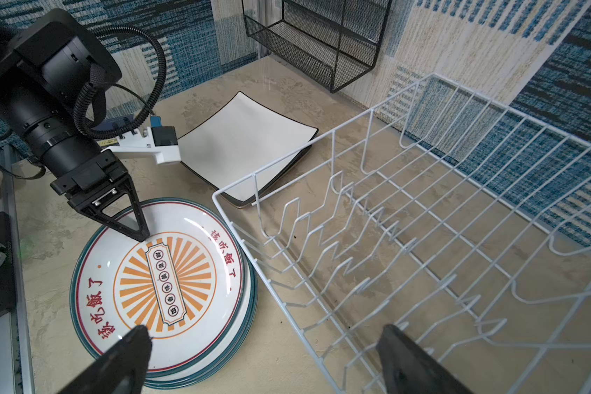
To bring the tool in line with the dish rack seen at (405,236), nudge it right.
To line the gripper up with the square plates seen at (245,146), it needs to move three centimetres to the left.
Depth-wise, along the approach, the square plates seen at (245,146) lies in front of the fingers by forty centimetres.
